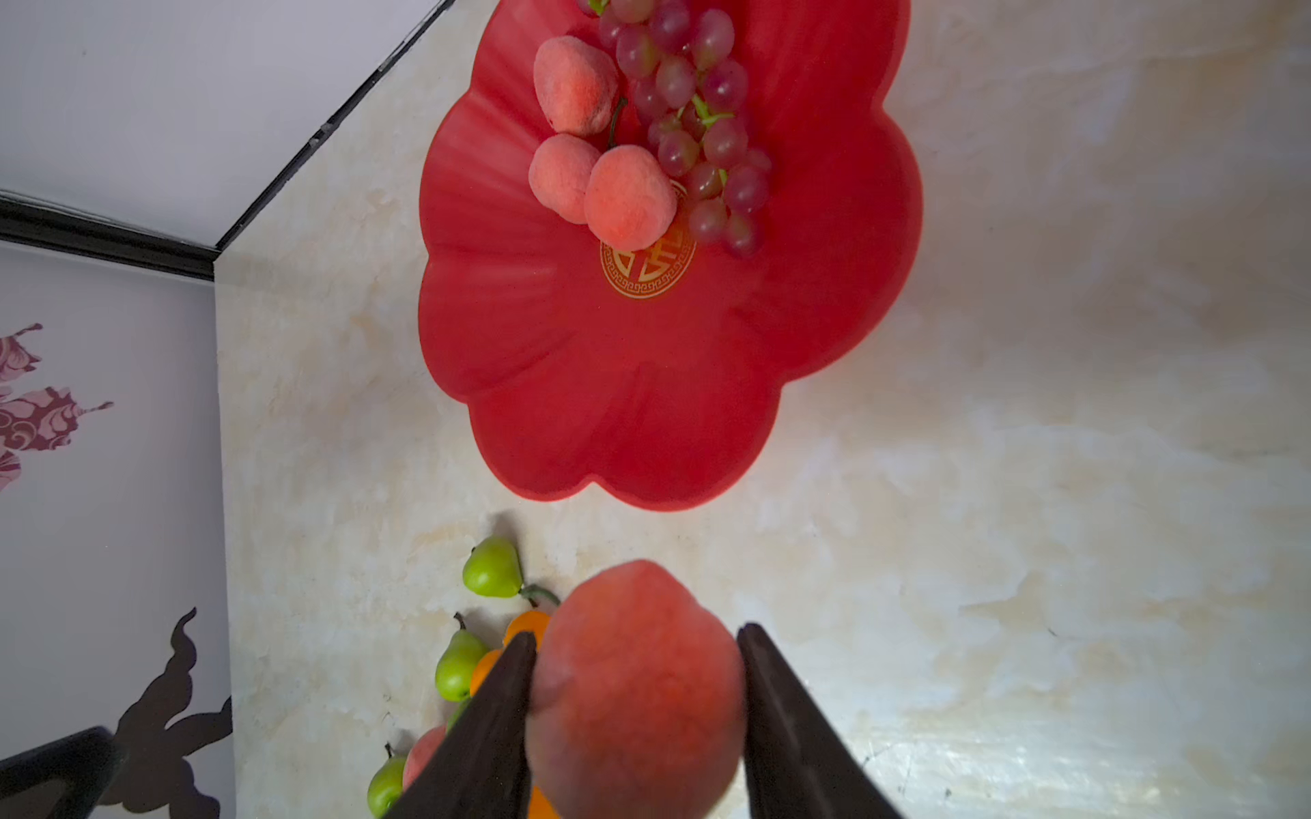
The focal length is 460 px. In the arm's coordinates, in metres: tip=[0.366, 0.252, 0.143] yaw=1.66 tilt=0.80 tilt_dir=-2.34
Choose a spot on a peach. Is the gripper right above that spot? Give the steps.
Peach: pixel (639, 678)
Spot straight below the gripper: (633, 651)
Offset right in the image ≈ 0.012 m
Offset up in the image ≈ 0.005 m (measured parallel to the ground, though from here the point appears below the landing spot)
Image right, in the arm's axes = (cos(yaw), sin(yaw)) = (cos(1.66), sin(1.66)) = (-0.089, 0.996)
Image up, in the arm's axes = (-sin(yaw), cos(yaw)) = (-0.996, -0.089)
Move = offset right × image right + offset up × image up = 0.012 × (-0.089, 0.996) + 0.005 × (-0.996, -0.089) = (-0.006, 0.012) m
New position = tip + move = (0.366, 0.252) + (-0.006, 0.012) = (0.360, 0.264) m
Length of the move = √((-0.006)² + 0.012²) = 0.013 m
Lined up (within 0.02 m)? 0.013 < 0.02, so yes
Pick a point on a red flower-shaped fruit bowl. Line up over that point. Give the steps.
Red flower-shaped fruit bowl: pixel (616, 365)
Spot straight below the gripper: (633, 651)
Offset right in the image ≈ -0.090 m
Offset up in the image ≈ 0.080 m
Image right, in the arm's axes = (cos(yaw), sin(yaw)) = (cos(1.66), sin(1.66)) = (-0.089, 0.996)
Image up, in the arm's axes = (-sin(yaw), cos(yaw)) = (-0.996, -0.089)
Move = offset right × image right + offset up × image up = -0.090 × (-0.089, 0.996) + 0.080 × (-0.996, -0.089) = (-0.072, -0.097) m
New position = tip + move = (0.366, 0.252) + (-0.072, -0.097) = (0.294, 0.155) m
Length of the move = √((-0.072)² + (-0.097)²) = 0.121 m
Lined up to begin with (within 0.02 m)? 0.121 ≥ 0.02, so no
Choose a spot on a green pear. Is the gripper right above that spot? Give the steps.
Green pear: pixel (494, 578)
Spot straight below the gripper: (633, 651)
Offset right in the image ≈ -0.161 m
Offset up in the image ≈ -0.031 m (measured parallel to the ground, though from here the point appears above the landing spot)
Image right, in the arm's axes = (cos(yaw), sin(yaw)) = (cos(1.66), sin(1.66)) = (-0.089, 0.996)
Image up, in the arm's axes = (-sin(yaw), cos(yaw)) = (-0.996, -0.089)
Move = offset right × image right + offset up × image up = -0.161 × (-0.089, 0.996) + (-0.031) × (-0.996, -0.089) = (0.045, -0.158) m
New position = tip + move = (0.366, 0.252) + (0.045, -0.158) = (0.411, 0.094) m
Length of the move = √(0.045² + (-0.158)²) = 0.164 m
Lined up (within 0.02 m)? 0.164 ≥ 0.02, so no
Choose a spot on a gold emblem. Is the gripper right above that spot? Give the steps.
Gold emblem: pixel (649, 271)
Spot straight below the gripper: (633, 651)
Offset right in the image ≈ -0.068 m (measured parallel to the ground, though from here the point appears right of the landing spot)
Offset up in the image ≈ 0.125 m
Image right, in the arm's axes = (cos(yaw), sin(yaw)) = (cos(1.66), sin(1.66)) = (-0.089, 0.996)
Image up, in the arm's axes = (-sin(yaw), cos(yaw)) = (-0.996, -0.089)
Move = offset right × image right + offset up × image up = -0.068 × (-0.089, 0.996) + 0.125 × (-0.996, -0.089) = (-0.118, -0.079) m
New position = tip + move = (0.366, 0.252) + (-0.118, -0.079) = (0.248, 0.173) m
Length of the move = √((-0.118)² + (-0.079)²) = 0.142 m
Lined up (within 0.02 m)? 0.142 ≥ 0.02, so no
